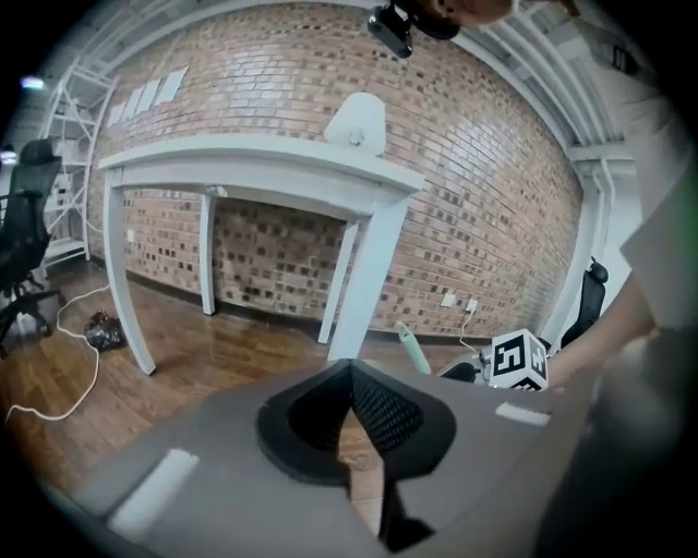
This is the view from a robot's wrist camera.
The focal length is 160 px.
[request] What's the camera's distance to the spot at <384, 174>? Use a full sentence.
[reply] From the lens, the spot at <384, 174> is about 8 inches away.
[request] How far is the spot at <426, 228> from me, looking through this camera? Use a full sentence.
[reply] The spot at <426, 228> appears at a camera distance of 34 inches.
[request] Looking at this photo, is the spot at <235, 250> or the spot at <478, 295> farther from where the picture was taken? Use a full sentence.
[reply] Looking at the spot at <235, 250> and the spot at <478, 295>, the one further back is the spot at <478, 295>.
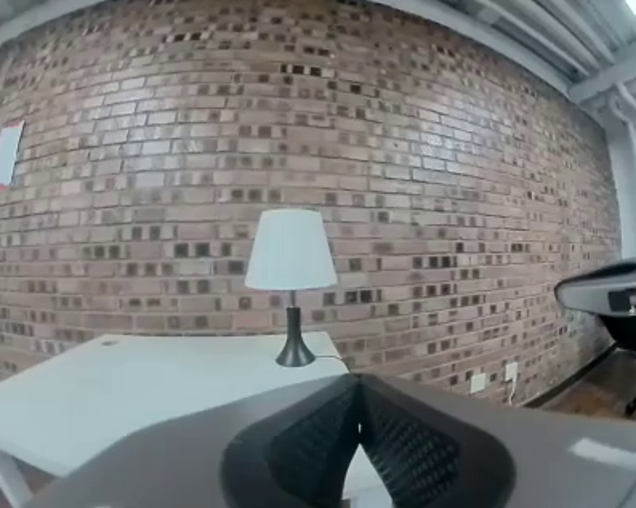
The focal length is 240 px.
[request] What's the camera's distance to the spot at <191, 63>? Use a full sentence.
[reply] From the lens, the spot at <191, 63> is about 31 inches away.
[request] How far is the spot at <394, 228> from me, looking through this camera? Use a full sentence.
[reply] The spot at <394, 228> appears at a camera distance of 35 inches.
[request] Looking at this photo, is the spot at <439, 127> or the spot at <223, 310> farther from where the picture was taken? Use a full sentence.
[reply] Looking at the spot at <439, 127> and the spot at <223, 310>, the one further back is the spot at <439, 127>.
